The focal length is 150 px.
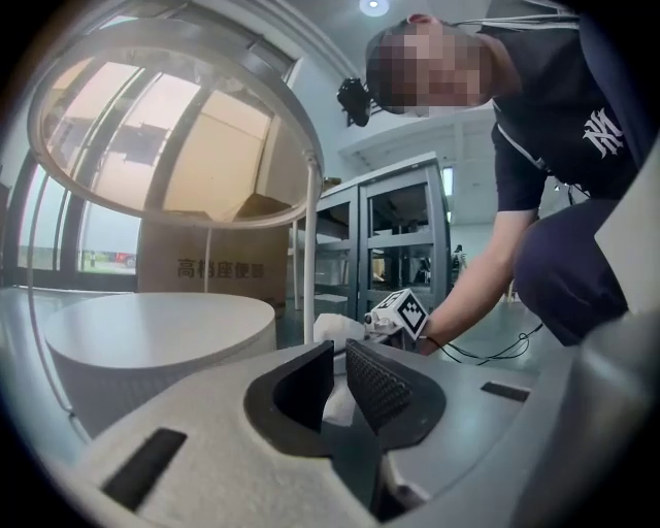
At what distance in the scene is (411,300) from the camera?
25.5 cm

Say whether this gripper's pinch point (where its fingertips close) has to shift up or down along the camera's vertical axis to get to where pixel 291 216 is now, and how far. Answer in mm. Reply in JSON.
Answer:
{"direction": "up", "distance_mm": 189}

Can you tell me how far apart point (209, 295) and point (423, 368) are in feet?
1.78

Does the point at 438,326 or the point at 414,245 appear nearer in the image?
the point at 438,326

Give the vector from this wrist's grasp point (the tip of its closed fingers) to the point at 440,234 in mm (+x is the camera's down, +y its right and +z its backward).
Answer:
(-164, 409, -427)

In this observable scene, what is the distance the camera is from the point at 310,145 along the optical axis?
6.28 inches

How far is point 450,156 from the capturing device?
2372mm

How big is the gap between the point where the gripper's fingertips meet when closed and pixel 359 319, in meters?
0.71

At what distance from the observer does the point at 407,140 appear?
90.40 inches

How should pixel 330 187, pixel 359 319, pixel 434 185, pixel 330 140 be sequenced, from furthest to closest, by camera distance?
1. pixel 330 140
2. pixel 330 187
3. pixel 359 319
4. pixel 434 185

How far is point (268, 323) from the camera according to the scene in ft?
0.81

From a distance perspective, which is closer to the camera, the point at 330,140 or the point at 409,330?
the point at 409,330

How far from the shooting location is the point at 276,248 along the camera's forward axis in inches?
33.80

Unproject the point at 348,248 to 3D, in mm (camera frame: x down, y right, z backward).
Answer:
(-79, 72, -821)

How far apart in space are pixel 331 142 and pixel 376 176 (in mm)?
2390

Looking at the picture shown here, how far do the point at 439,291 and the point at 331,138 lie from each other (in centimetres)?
300.1

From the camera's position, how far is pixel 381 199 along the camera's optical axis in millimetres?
786

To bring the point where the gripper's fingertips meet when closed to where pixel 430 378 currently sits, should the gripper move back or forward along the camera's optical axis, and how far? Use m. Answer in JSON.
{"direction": "back", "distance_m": 0.052}

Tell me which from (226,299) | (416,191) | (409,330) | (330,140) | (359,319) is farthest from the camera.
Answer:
(330,140)

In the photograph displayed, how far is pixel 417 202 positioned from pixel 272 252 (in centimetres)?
85.0

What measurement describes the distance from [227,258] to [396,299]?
0.71m

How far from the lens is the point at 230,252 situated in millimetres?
642

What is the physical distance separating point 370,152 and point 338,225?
8.388 feet

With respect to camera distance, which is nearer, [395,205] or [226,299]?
[226,299]

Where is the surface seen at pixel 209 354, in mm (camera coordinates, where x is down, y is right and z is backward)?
(99, -135, -127)

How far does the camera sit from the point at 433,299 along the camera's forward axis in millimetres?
542

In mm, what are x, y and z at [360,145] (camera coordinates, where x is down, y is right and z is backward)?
(-2059, 455, -2339)
